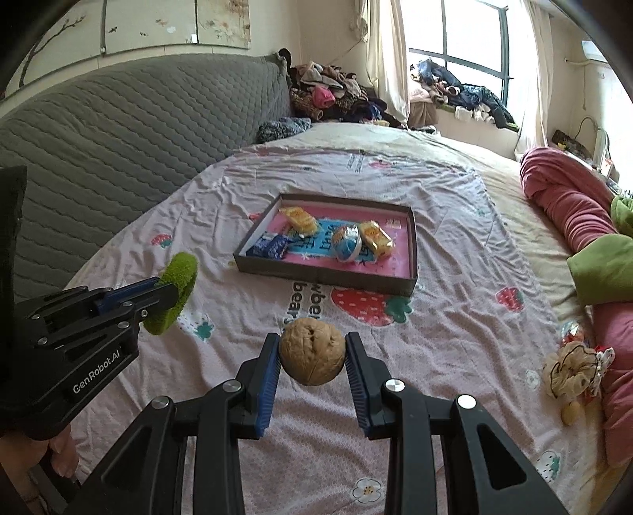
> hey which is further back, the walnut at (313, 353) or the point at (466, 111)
point at (466, 111)
